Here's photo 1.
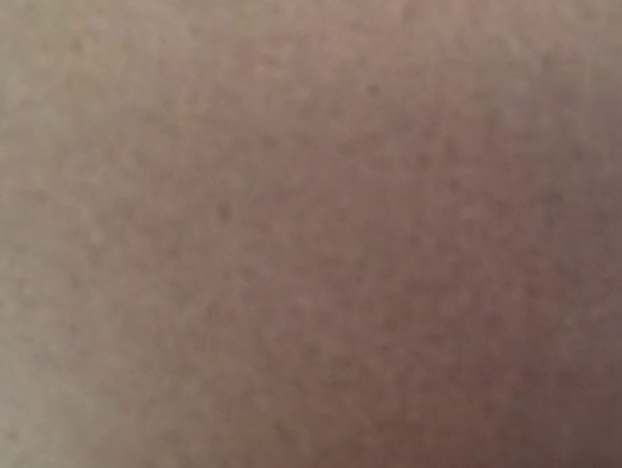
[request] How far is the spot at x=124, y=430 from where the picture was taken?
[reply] Around 0.091 m.
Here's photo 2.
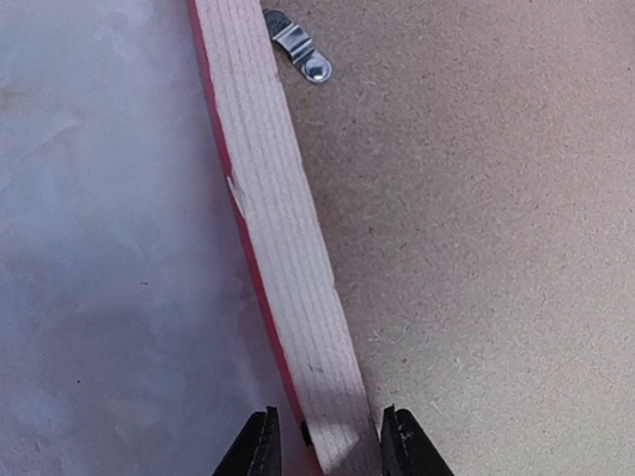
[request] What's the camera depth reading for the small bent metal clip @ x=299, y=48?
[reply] Roughly 0.105 m.
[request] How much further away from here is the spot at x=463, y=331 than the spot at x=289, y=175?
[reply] Close to 0.024 m.
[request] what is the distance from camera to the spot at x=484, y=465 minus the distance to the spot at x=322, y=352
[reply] Just about 0.024 m.
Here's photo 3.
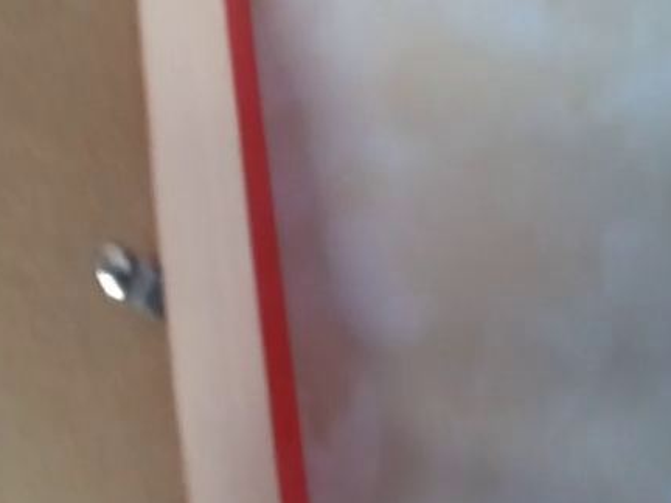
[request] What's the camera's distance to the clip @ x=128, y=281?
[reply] 0.150 m from the camera.
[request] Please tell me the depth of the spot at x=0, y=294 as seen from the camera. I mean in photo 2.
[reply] Close to 0.088 m.
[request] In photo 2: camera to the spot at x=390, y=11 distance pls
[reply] I'd say 0.113 m.
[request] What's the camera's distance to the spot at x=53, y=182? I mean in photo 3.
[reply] Roughly 0.156 m from the viewpoint.
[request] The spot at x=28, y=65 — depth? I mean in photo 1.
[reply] It's 0.084 m away.
